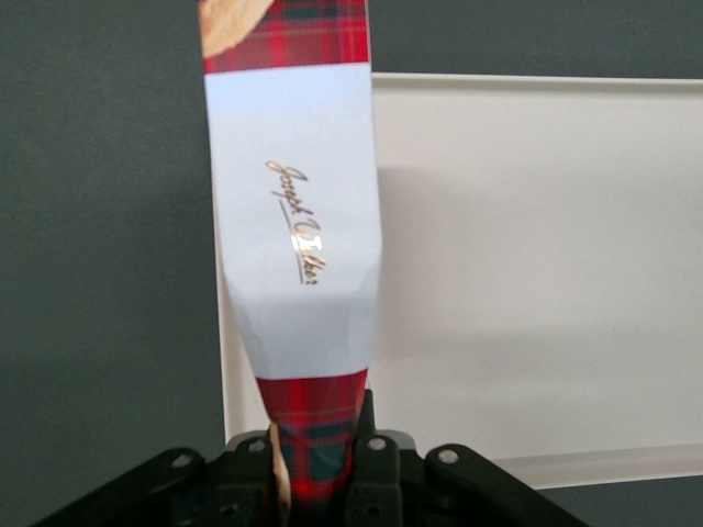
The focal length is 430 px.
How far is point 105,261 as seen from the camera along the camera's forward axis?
25.5 centimetres

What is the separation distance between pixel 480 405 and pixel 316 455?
208 millimetres

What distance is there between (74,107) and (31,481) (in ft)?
0.748

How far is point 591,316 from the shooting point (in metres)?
0.290

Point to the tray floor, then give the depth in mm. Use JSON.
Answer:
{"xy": [526, 273], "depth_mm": 282}

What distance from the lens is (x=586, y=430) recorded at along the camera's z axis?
0.297 metres

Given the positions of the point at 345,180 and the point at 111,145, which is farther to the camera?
the point at 111,145

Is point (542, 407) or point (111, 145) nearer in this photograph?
point (111, 145)

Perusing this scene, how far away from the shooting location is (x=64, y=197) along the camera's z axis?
0.249m

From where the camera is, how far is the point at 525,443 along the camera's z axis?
11.55 inches

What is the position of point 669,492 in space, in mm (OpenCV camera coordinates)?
(229, 162, 309)

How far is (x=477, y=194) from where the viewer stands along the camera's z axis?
273 mm

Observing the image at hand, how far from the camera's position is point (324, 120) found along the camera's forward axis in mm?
102

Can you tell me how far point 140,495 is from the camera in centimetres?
9.6

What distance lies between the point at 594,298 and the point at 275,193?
0.865ft

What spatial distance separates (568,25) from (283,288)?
280 mm

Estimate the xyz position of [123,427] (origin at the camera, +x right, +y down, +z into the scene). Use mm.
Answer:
(-145, 99, 265)

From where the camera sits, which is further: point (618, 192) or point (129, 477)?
point (618, 192)
